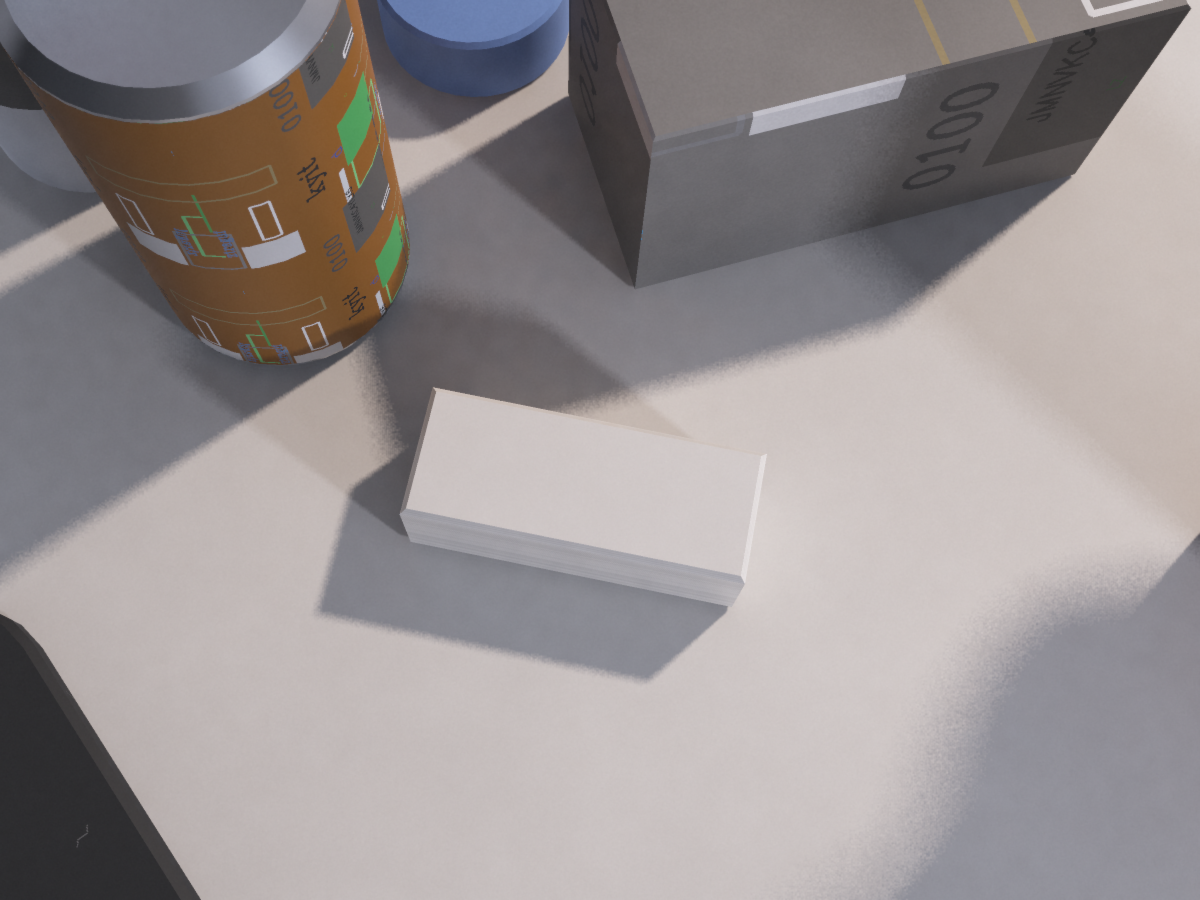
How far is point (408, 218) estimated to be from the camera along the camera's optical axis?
364 millimetres

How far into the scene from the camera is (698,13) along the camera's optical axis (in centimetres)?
30.0

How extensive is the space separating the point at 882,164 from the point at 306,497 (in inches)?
6.59

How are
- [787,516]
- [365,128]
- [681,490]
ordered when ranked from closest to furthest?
[365,128], [681,490], [787,516]

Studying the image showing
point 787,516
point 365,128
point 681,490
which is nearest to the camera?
point 365,128

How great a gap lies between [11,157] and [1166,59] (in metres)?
0.328

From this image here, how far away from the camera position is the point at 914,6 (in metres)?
0.302

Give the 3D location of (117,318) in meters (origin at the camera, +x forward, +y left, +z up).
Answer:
(0.352, 0.128, 0.035)

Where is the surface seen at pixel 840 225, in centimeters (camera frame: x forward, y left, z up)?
(35.9, -6.5, 6.1)

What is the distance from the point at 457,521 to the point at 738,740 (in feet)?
0.283

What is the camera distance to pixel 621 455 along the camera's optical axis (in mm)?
315

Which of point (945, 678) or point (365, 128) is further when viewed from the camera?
point (945, 678)

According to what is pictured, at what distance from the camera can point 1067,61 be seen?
311 millimetres

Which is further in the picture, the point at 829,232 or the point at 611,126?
the point at 829,232

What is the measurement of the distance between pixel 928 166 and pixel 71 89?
0.207m

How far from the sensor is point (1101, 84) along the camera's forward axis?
0.327 meters

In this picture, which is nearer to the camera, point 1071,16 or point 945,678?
point 1071,16

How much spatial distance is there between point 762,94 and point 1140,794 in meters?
0.188

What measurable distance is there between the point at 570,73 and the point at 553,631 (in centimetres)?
15.3

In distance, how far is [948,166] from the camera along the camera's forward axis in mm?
345

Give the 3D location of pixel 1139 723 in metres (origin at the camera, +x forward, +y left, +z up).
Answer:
(0.326, -0.132, -0.067)

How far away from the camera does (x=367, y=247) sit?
315mm

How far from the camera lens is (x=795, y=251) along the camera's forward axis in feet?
1.196
